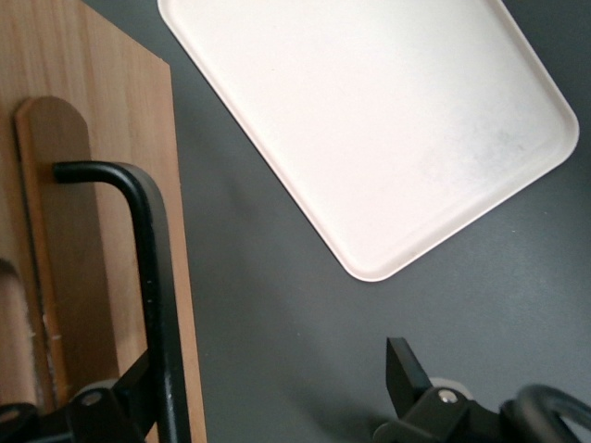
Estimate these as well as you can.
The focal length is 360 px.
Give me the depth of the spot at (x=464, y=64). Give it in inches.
about 13.8 inches
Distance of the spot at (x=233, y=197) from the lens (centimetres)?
about 39.4 centimetres
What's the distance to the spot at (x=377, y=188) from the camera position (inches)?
about 14.9 inches
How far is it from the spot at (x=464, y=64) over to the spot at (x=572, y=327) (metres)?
about 0.304 metres
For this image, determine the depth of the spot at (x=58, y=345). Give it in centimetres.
about 11.6 centimetres
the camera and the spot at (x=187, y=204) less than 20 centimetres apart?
no
